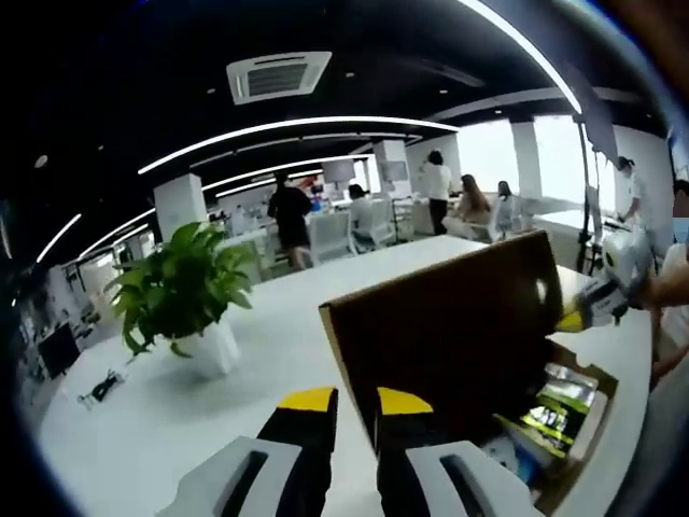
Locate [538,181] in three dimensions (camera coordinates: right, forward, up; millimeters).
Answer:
(3418, 2925, 1888)

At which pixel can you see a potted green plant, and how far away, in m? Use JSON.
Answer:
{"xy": [178, 296], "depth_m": 0.320}

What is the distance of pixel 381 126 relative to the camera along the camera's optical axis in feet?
14.423

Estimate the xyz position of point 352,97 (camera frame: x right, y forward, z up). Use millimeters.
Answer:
(-68, 2934, 3144)

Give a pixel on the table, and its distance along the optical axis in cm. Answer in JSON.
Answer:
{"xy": [269, 345], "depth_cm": 51.5}

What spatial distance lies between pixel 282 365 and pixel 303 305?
0.272m

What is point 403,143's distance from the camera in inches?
201.08

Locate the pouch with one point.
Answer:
(556,404)

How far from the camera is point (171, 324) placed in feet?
1.036

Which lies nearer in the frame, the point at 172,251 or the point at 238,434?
the point at 238,434

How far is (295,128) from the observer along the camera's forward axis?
381.9 centimetres

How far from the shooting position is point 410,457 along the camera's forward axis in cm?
4.8

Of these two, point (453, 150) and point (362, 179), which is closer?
point (453, 150)

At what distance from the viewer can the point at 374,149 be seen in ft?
17.418

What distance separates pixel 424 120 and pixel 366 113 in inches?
48.55

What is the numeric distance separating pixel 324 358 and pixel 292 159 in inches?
264.45

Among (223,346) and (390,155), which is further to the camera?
(390,155)

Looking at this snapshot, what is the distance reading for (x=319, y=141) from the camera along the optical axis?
507.1cm

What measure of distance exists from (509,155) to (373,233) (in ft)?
11.531

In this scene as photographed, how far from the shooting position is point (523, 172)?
3144 millimetres
